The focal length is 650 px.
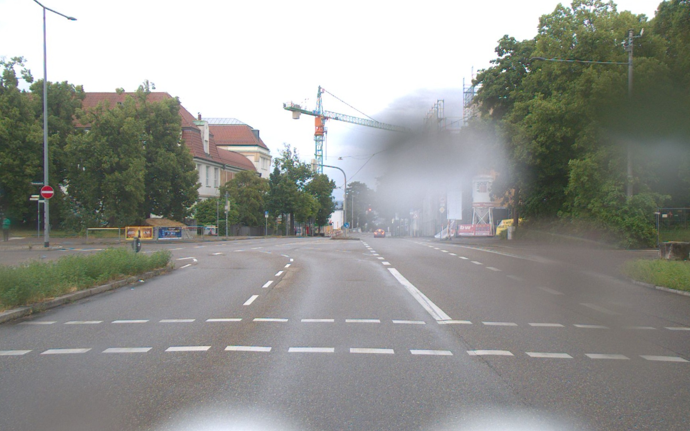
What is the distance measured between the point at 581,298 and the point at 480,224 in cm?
5829

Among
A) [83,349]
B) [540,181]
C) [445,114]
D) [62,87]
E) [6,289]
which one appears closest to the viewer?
[83,349]

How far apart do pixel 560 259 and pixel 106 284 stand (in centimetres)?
1838

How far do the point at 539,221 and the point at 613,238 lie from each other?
490 inches

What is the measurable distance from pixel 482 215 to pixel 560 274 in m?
52.9

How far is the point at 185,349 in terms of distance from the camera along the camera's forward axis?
295 inches

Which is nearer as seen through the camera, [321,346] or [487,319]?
[321,346]

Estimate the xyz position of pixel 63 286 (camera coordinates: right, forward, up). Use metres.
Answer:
(-5.33, 12.36, -1.29)

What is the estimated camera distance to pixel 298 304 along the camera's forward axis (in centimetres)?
1152

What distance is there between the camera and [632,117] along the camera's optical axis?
3386cm

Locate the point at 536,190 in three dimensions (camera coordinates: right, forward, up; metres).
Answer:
(11.79, 39.56, 1.49)

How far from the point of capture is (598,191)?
34.7 m

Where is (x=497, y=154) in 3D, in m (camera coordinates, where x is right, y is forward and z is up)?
(10.86, 45.79, 4.17)

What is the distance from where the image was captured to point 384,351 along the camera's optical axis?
24.3 ft

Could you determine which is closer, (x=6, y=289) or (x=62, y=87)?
(x=6, y=289)

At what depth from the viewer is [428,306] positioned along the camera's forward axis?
1150 centimetres

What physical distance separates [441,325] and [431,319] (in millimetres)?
678

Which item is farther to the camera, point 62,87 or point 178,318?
point 62,87

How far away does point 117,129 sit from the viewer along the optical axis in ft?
164

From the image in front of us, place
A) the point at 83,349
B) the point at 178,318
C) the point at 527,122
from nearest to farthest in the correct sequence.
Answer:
1. the point at 83,349
2. the point at 178,318
3. the point at 527,122

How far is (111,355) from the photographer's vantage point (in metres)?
7.16

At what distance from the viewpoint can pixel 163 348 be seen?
24.8 feet

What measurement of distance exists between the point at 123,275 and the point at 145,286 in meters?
0.82
